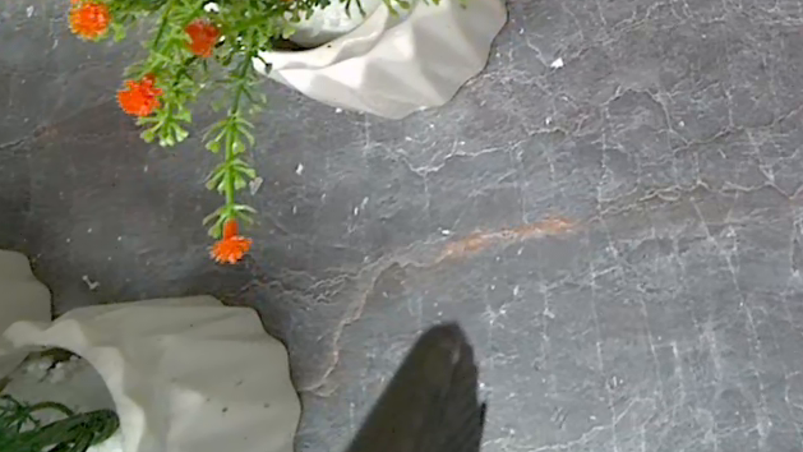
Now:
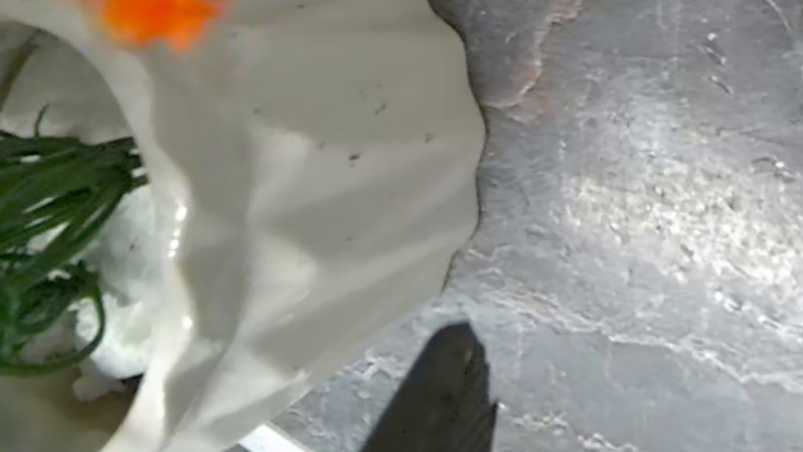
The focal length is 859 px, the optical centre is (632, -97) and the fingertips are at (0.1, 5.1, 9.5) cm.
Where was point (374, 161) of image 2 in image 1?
[236, 414]
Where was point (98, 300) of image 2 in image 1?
out of view
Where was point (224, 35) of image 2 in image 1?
[154, 339]
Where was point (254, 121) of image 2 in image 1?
[172, 385]
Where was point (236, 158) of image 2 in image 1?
[162, 405]
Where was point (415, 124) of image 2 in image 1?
[259, 395]
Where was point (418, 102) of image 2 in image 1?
[260, 382]
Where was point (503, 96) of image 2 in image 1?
[313, 381]
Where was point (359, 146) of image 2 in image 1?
[227, 403]
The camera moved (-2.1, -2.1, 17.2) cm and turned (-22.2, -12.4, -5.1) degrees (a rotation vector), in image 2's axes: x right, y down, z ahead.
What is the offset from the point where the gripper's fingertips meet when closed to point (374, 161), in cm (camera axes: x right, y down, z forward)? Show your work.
In image 1: (236, 414)
Lens distortion: small, but non-square pixels can throw off triangulation
Depth by eye ≈ 16.3 cm
Right of the camera ≈ -4.9 cm
Down from the camera ≈ 4.6 cm
From the fingertips = (right, down, depth) - fingertips = (-4.9, 4.6, 16.3) - (0.1, 5.1, 9.5) = (-5.0, -0.5, 6.8) cm
Would the fingertips close on that exact spot? no
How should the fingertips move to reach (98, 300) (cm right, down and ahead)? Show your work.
In image 1: out of view, so can't triangulate
Depth by eye ≈ 15.3 cm
Right of the camera ≈ -9.5 cm
Down from the camera ≈ 6.6 cm
From the fingertips = (right, down, depth) - fingertips = (-9.5, 6.6, 15.3) - (0.1, 5.1, 9.5) = (-9.6, 1.5, 5.8) cm
Would the fingertips close on that exact spot? no
